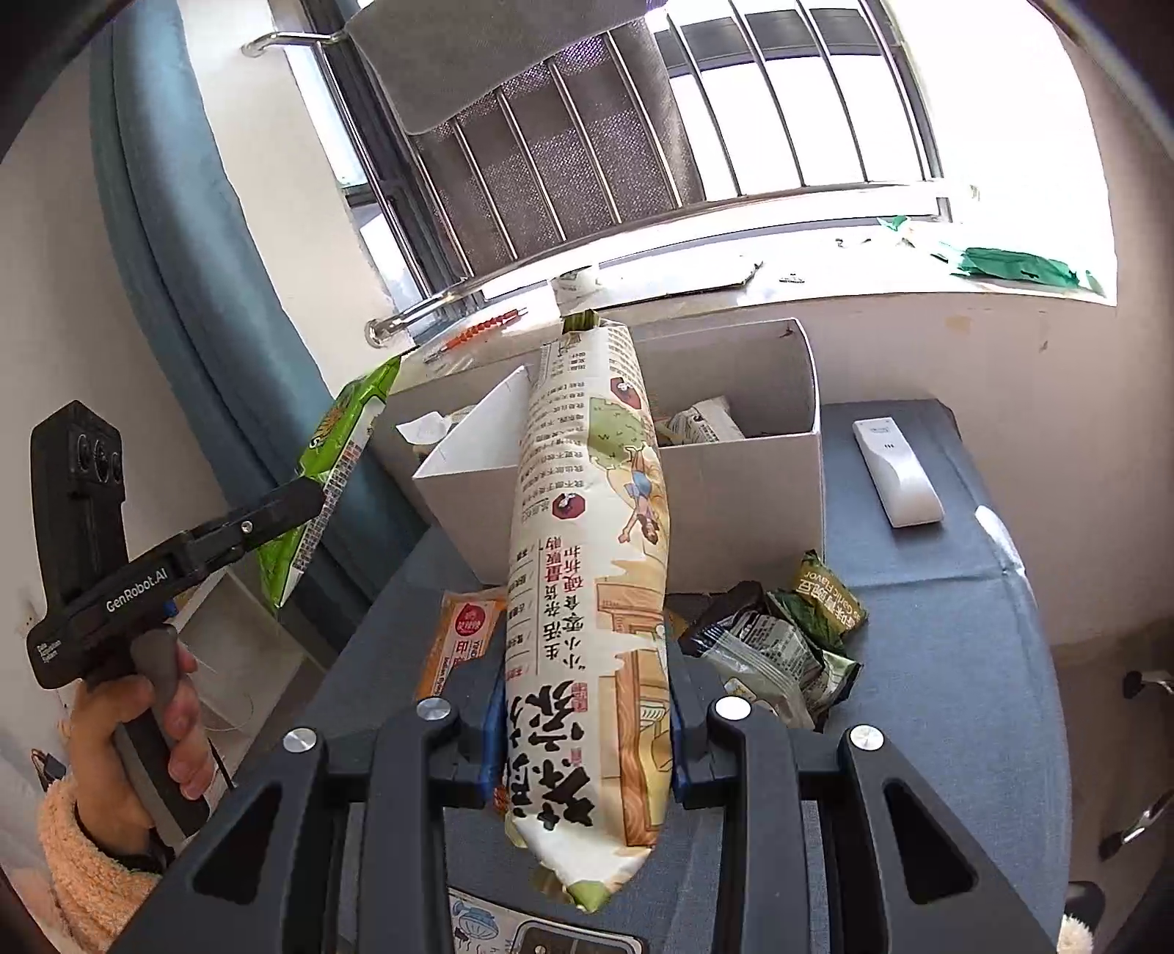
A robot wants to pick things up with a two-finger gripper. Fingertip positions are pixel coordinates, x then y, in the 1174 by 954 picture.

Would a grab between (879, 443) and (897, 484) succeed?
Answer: No

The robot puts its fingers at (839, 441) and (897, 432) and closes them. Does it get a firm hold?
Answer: No

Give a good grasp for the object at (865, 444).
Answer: [[863, 484], [922, 460]]

